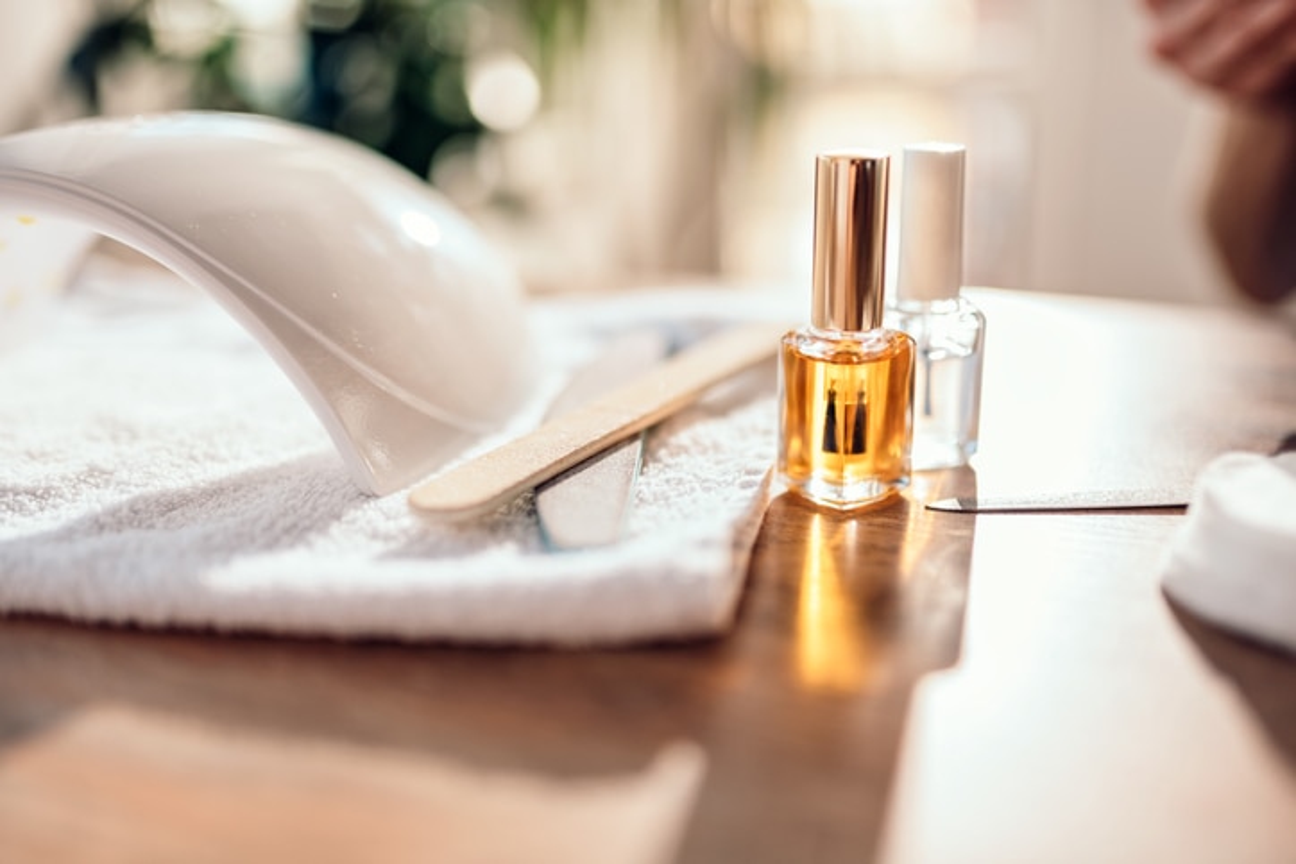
Prompt: How far do you reckon point [36, 342] is from the clear nail polish bottle at pixel [845, 349] in metres?
Response: approx 0.251 m

Prompt: How far do you reckon the wooden nail file at pixel [593, 426] is from point [1126, 612] in metres?
Response: approx 0.127 m

Prompt: How far do you reckon point [289, 204] is from the gold bottle cap at pixel [849, 240] in metres?
Response: approx 0.126 m

Prompt: What's the camera depth reading for the clear nail polish bottle at pixel [845, 349] in metres?
Response: Around 0.405 m.

Prompt: What depth would a depth sensor at the camera report for the gold bottle cap at pixel [849, 240] in metres?
Response: 0.392 m or so.

Prompt: For my depth test, please say which of point [36, 342] and the wooden nail file at pixel [593, 426] is the farther object.
Response: Point [36, 342].

Prompt: How far into the scene is point [1126, 612], counting from the camera in metres?
Response: It's 0.363 m away.

Prompt: Camera-to-point [255, 249] range in metres?
Response: Maybe 0.405 m.

